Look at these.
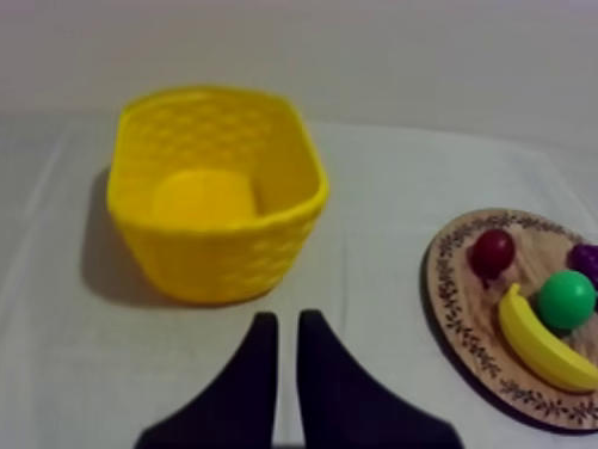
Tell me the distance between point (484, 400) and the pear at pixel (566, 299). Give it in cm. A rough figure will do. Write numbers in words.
fifteen centimetres
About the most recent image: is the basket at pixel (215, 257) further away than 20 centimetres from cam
yes
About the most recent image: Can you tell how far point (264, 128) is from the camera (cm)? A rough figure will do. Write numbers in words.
fifty-four centimetres
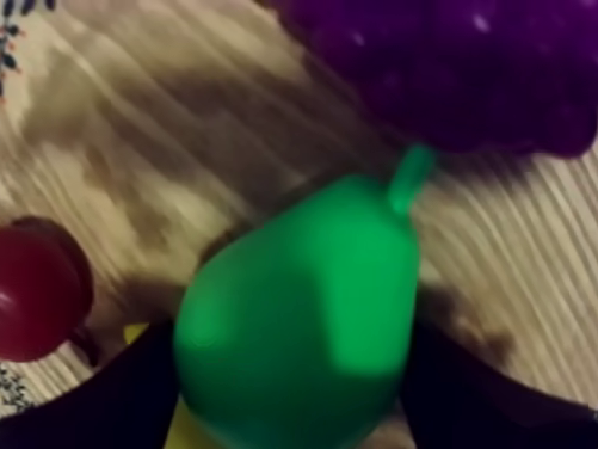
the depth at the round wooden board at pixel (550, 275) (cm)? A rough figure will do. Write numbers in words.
fifteen centimetres
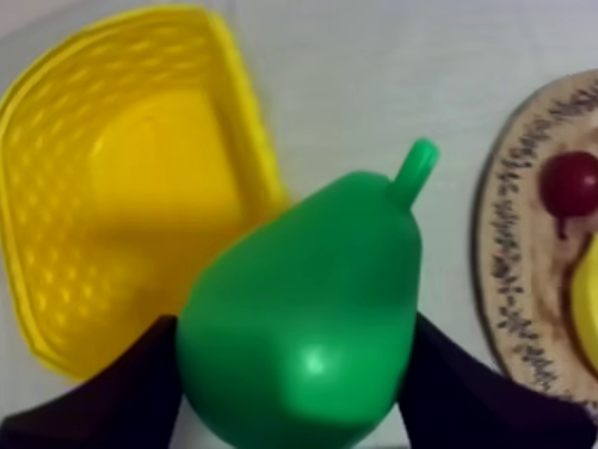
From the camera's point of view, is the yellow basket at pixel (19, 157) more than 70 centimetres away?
no
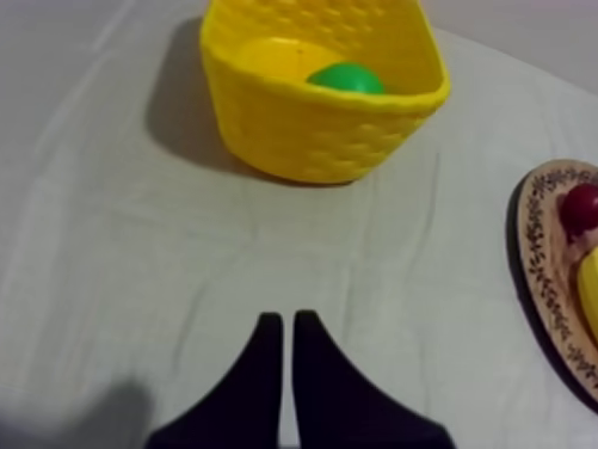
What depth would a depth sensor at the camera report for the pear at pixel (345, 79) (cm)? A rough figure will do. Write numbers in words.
thirty-eight centimetres
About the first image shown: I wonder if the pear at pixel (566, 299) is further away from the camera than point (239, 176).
no
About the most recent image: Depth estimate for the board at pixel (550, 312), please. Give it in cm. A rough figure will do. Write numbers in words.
thirty-six centimetres
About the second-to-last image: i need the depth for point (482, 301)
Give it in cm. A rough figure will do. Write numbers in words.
thirty-four centimetres
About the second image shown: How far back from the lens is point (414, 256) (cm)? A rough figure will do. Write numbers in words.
twelve centimetres
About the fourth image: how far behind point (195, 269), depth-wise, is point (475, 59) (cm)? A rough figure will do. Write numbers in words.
twenty-six centimetres
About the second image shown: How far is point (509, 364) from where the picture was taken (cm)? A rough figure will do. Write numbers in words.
sixteen centimetres
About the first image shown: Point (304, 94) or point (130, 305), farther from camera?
point (304, 94)
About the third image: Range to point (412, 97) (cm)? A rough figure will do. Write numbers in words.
thirty-seven centimetres
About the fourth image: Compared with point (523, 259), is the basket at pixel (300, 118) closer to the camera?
yes
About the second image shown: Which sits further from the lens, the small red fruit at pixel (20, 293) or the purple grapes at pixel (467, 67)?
the small red fruit
